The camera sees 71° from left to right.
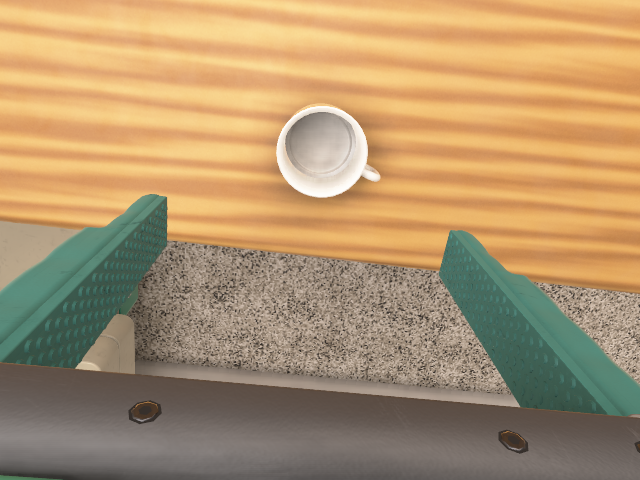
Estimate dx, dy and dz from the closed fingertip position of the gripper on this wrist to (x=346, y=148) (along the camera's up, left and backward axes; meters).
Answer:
(0.090, -0.032, -0.238)

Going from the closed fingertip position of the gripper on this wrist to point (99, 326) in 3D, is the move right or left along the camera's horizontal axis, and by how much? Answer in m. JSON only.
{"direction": "left", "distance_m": 0.062}

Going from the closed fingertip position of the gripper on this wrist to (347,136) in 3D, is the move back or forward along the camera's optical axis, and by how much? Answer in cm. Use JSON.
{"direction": "forward", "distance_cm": 23.4}

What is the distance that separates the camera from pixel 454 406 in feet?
0.258

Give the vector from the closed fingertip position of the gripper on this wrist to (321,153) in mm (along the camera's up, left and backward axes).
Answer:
(85, -7, -239)

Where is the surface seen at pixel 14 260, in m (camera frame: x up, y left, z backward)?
(-0.049, 0.728, -1.066)

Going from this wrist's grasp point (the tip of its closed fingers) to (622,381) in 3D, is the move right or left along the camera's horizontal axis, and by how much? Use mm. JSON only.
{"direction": "right", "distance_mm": 80}

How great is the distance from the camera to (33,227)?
1037 mm

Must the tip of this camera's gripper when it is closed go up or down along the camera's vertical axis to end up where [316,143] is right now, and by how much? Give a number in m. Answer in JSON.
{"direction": "up", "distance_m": 0.094}

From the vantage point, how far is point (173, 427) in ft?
0.217

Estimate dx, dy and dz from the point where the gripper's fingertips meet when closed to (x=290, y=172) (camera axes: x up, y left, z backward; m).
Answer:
(0.061, 0.022, -0.203)

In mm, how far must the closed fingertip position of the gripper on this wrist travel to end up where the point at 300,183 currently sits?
208

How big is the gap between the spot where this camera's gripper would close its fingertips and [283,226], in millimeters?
273

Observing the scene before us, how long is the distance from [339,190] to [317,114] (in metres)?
0.084

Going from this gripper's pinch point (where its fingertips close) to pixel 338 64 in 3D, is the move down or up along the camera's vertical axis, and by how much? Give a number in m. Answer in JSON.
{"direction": "up", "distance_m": 0.164}

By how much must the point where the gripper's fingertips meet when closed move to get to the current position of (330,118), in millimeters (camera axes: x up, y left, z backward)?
(117, -15, -227)

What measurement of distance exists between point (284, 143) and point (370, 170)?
87mm

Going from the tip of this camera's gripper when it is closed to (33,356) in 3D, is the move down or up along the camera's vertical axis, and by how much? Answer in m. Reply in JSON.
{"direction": "down", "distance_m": 0.028}

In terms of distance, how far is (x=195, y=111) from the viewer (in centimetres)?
43.4

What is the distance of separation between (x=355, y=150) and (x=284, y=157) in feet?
0.246
